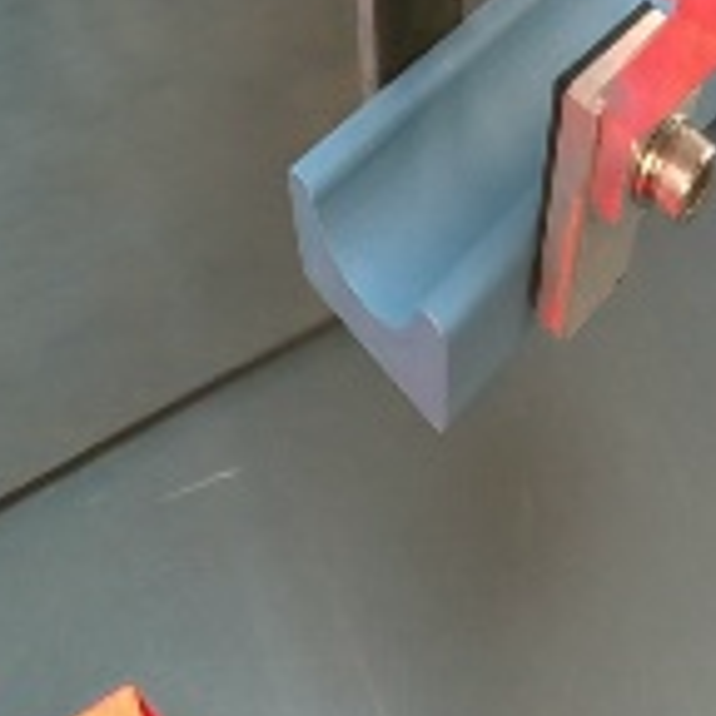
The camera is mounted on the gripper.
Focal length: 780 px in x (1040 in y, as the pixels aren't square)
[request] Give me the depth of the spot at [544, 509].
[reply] 0.291 metres
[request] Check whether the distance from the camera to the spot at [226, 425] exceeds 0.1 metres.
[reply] yes
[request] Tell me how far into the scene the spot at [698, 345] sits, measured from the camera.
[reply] 0.316 metres
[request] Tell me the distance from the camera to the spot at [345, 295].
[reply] 0.134 metres
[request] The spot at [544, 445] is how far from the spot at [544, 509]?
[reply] 0.021 metres
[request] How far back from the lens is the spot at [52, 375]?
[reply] 0.300 metres
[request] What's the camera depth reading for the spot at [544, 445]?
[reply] 0.302 metres
